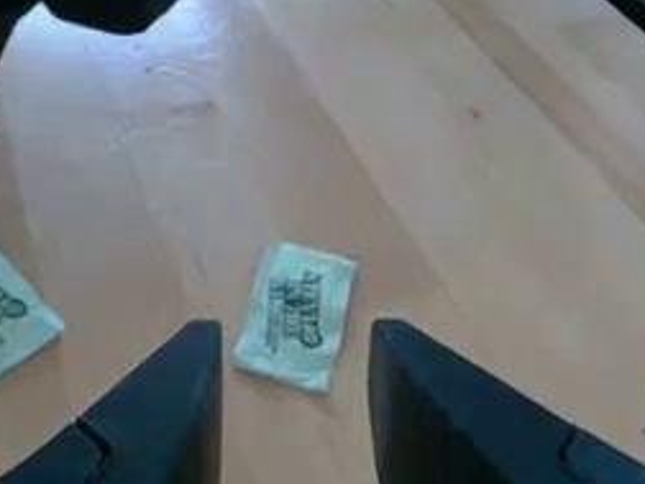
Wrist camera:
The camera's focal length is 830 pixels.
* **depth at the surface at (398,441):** 9.3 cm
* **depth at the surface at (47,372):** 26.8 cm
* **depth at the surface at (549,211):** 35.1 cm
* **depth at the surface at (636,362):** 30.5 cm
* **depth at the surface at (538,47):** 43.1 cm
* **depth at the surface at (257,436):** 26.4 cm
